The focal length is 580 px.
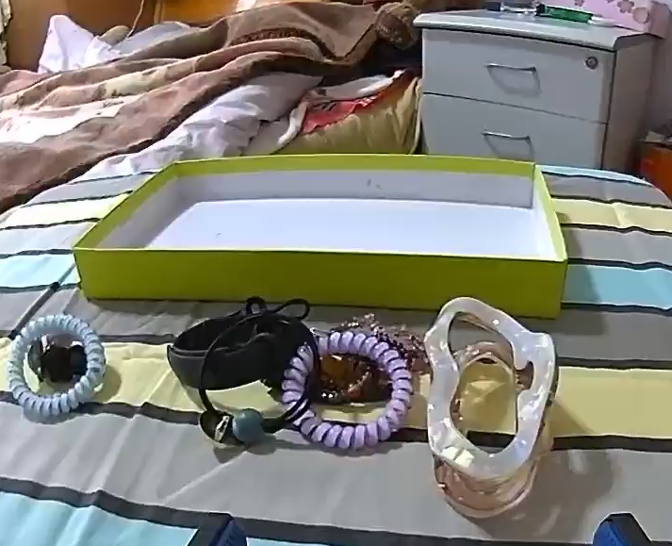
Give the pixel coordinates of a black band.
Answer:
(230, 350)

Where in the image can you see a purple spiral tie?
(348, 396)

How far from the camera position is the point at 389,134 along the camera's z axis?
1.154 m

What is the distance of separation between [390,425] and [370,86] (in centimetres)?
106.7

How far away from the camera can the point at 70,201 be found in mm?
503

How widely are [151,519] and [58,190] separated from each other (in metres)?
0.440

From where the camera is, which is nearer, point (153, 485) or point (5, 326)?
point (153, 485)

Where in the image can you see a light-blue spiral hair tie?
(57, 366)

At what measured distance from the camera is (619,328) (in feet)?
0.887

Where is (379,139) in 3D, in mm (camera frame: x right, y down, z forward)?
(81, -269, 1141)

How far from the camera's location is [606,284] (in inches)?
12.09

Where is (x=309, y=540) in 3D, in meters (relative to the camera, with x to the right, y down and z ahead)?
(-0.011, 0.089, 0.180)

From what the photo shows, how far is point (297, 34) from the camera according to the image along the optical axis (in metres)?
1.200

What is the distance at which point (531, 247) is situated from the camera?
347 mm

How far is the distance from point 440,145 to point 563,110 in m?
0.278

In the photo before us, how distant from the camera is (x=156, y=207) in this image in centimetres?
41.8

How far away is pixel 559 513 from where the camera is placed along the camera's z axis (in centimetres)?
17.8

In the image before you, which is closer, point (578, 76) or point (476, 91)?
point (578, 76)

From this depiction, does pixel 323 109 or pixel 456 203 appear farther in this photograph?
pixel 323 109

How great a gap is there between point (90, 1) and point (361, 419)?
91.17 inches

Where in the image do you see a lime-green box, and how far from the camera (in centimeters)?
(324, 284), 30.1 centimeters
